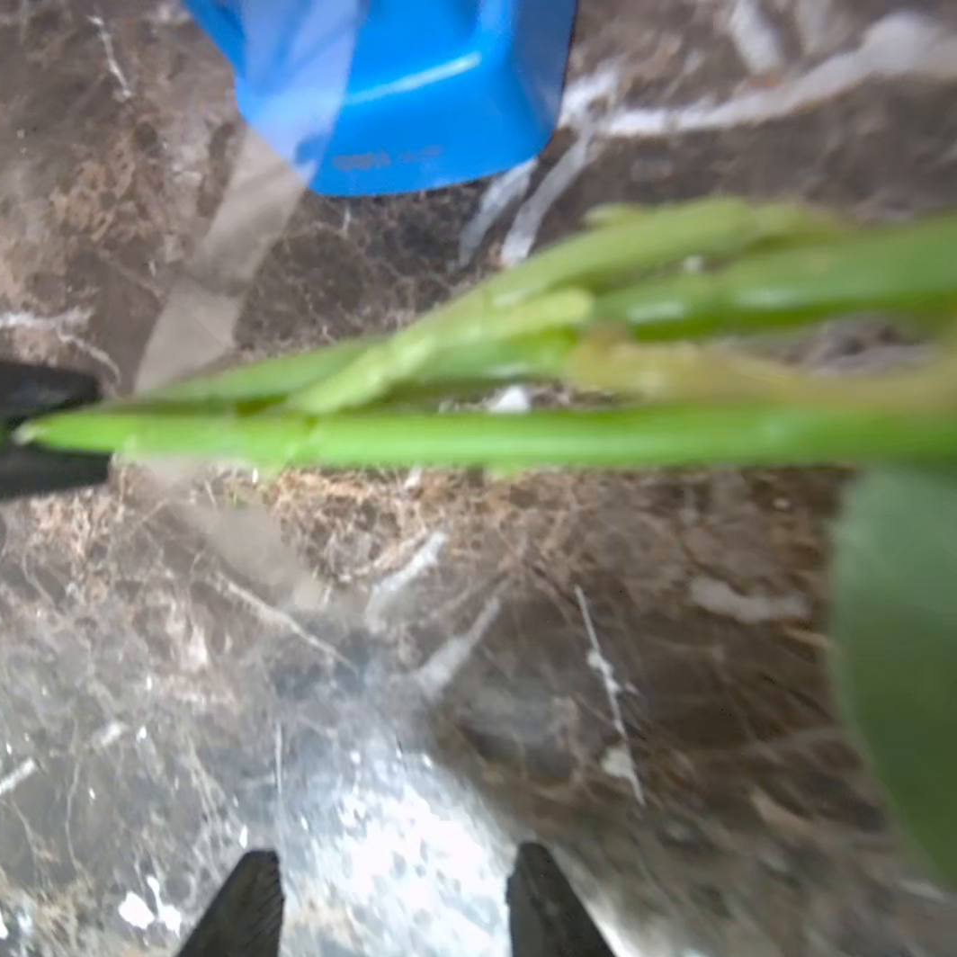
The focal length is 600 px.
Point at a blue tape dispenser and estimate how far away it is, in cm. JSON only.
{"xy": [405, 95], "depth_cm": 9.0}
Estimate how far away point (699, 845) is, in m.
0.098
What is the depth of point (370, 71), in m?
0.088
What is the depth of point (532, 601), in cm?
10.8
